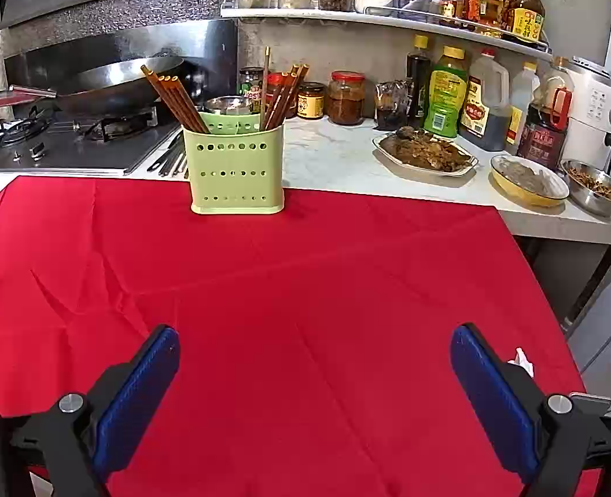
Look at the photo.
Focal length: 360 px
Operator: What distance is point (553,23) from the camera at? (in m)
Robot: 0.669
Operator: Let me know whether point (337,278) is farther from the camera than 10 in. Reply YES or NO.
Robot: YES.
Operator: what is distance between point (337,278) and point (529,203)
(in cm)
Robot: 43.7
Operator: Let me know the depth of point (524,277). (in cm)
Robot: 43.7
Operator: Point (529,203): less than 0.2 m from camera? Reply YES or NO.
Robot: NO.
